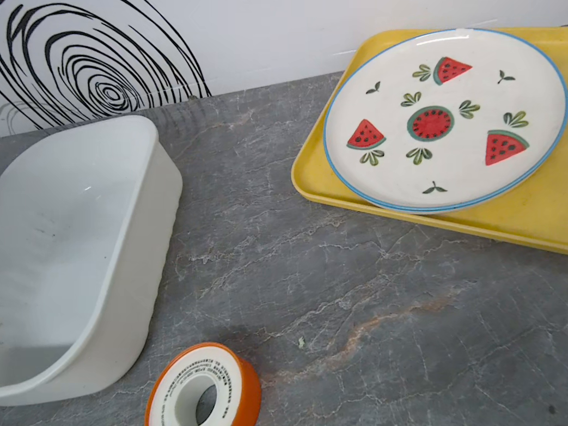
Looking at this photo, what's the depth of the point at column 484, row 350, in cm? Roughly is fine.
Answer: 21 centimetres
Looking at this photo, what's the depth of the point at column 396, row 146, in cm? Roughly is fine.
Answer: 31 centimetres
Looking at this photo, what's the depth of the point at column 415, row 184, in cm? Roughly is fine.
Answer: 28 centimetres
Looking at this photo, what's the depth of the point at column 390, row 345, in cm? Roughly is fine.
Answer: 24 centimetres
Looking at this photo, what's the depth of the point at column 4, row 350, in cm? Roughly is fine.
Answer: 37 centimetres
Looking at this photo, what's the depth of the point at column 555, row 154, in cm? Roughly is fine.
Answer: 25 centimetres
